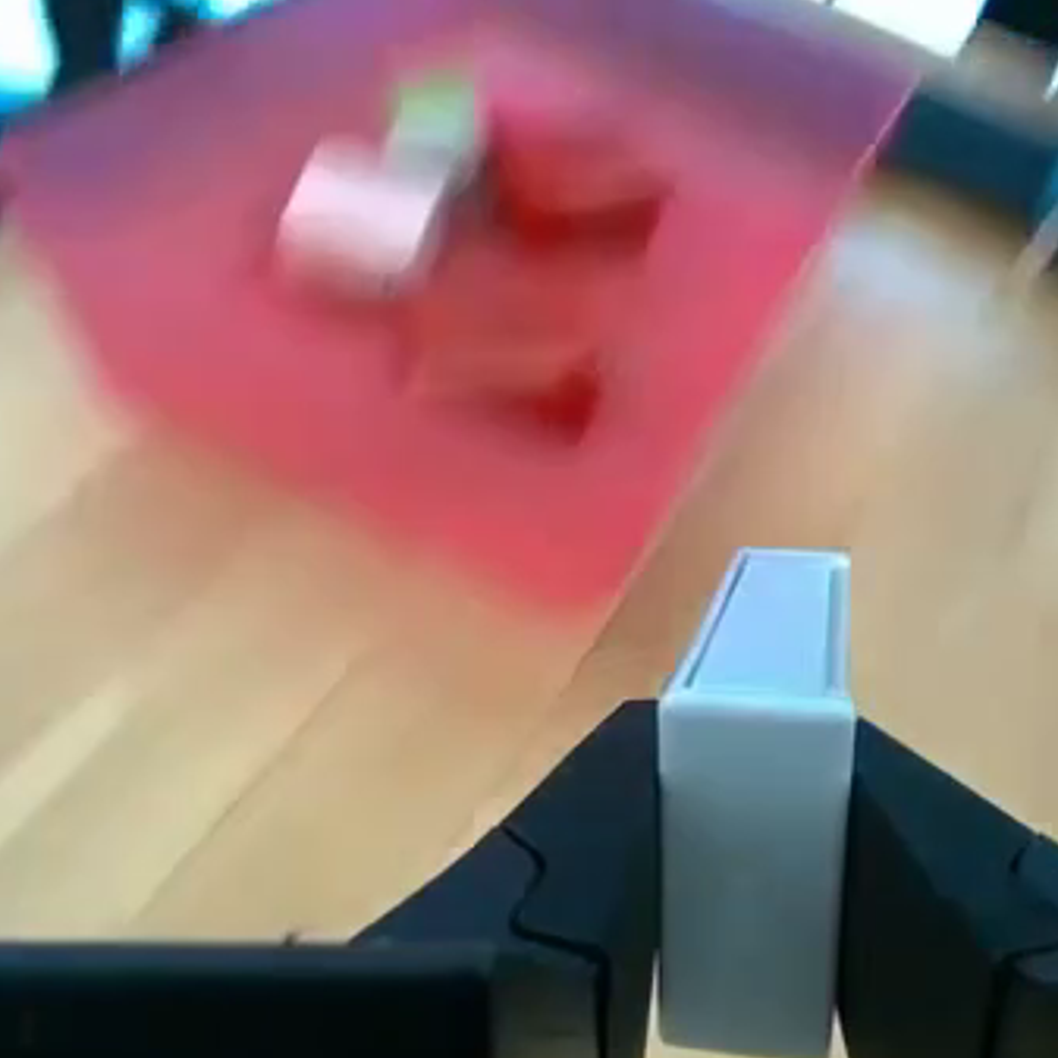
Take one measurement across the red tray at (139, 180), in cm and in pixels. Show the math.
Physical size ≈ 20.2 cm
Opposite edges: (164, 57), (752, 355)
Size in pixels = √((752 − 164)² + (355 − 57)²) = 659 px
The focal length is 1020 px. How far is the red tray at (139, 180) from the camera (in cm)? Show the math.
Distance = focal length × physical size / size in pixels = 1020 × 20.2 / 659 = 31.3 cm
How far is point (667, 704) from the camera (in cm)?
8.7
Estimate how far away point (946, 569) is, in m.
0.315
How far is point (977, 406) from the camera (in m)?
0.367
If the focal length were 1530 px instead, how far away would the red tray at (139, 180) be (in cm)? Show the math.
Distance = focal length × physical size / size in pixels = 1530 × 20.2 / 659 = 46.9 cm
